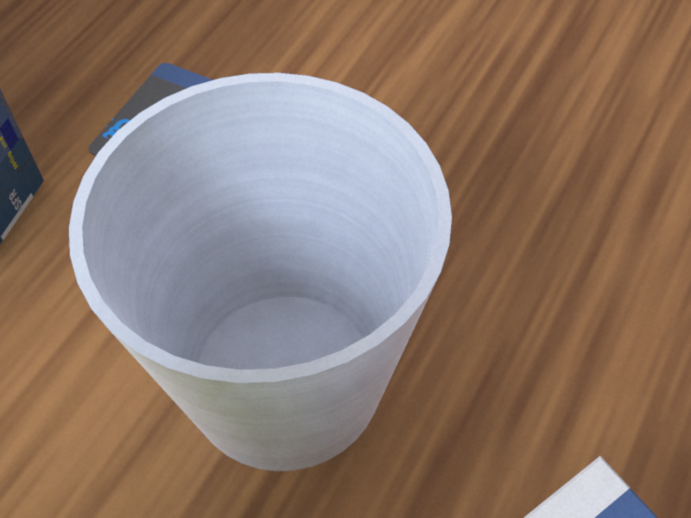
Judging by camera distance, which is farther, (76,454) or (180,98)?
(76,454)

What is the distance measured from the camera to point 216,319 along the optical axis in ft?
0.920

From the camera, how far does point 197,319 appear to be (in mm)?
271

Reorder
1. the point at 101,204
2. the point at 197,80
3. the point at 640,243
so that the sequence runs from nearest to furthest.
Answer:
the point at 101,204
the point at 640,243
the point at 197,80

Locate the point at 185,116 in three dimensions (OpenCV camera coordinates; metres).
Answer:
(-0.042, -0.037, 0.224)

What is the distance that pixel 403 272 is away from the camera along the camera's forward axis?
9.21 inches

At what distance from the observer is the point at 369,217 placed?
245 millimetres

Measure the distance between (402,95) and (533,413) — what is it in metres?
0.142

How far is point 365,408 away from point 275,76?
0.092 metres

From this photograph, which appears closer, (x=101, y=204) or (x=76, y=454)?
(x=101, y=204)

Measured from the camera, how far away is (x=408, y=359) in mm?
281

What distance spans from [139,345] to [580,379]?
15.5 centimetres

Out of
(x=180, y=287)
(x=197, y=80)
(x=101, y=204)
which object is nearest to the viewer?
(x=101, y=204)

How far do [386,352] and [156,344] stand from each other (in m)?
0.074

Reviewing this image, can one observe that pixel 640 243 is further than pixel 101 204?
Yes

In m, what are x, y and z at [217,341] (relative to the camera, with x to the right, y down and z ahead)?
(-0.042, 0.027, 0.280)

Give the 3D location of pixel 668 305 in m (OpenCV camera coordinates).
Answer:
(0.110, 0.016, 0.292)

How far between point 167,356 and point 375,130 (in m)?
0.082

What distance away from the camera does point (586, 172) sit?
324 mm

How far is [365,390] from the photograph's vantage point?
212mm

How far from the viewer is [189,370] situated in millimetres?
178

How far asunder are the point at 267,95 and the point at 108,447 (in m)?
0.120

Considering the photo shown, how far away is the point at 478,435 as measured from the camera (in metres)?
0.267
